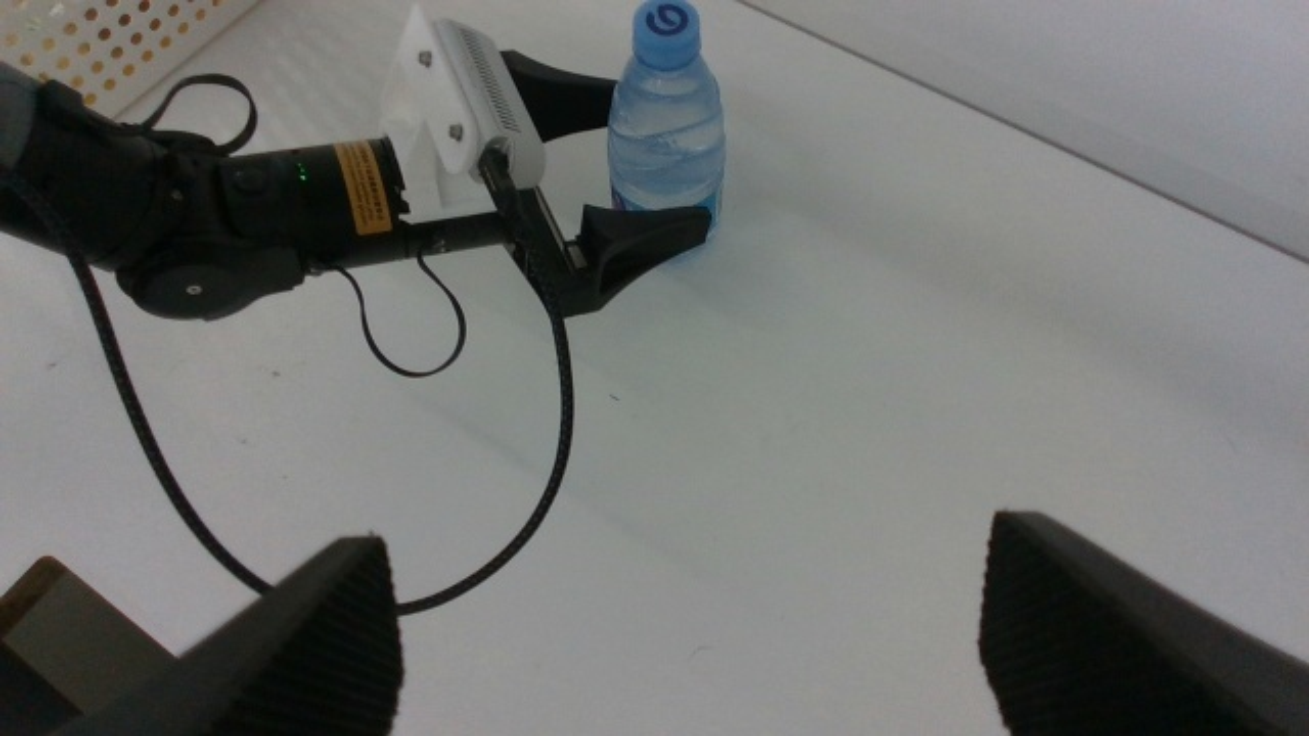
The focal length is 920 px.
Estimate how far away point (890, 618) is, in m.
0.468
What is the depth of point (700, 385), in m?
0.528
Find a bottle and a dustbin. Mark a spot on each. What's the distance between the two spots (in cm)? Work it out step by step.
Bottle: pixel (667, 123), depth ≈ 47.1 cm
Dustbin: pixel (144, 41), depth ≈ 61.2 cm
Difference across the image ≈ 35.3 cm
Depth difference = 61.2 − 47.1 = 14.1 cm
Distance = √(difference across the image² + depth difference²) = √(35.3² + 14.1²) = 38.0 cm
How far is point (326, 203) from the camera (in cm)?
38.5
